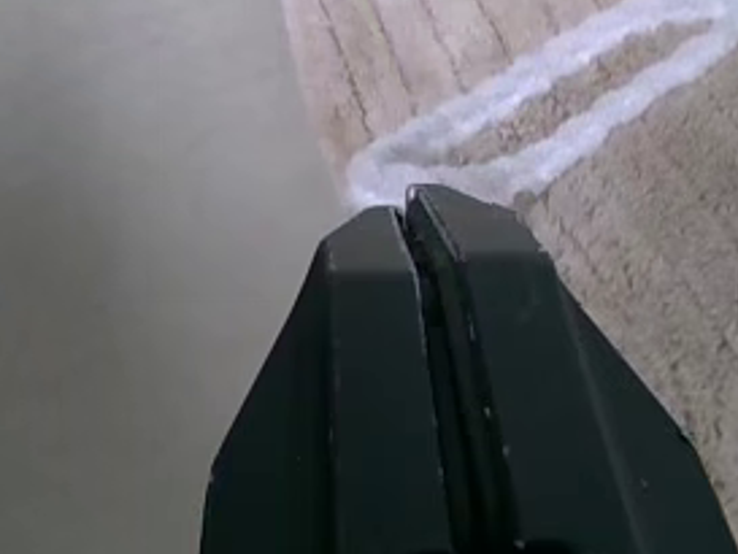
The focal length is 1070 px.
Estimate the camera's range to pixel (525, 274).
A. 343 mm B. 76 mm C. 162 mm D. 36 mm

B. 76 mm

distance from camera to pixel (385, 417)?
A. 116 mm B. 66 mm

B. 66 mm

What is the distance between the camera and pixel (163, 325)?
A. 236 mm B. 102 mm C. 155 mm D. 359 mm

A. 236 mm

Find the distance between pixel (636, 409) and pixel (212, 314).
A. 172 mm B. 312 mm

A. 172 mm

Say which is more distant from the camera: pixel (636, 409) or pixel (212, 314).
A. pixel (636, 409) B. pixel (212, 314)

B. pixel (212, 314)

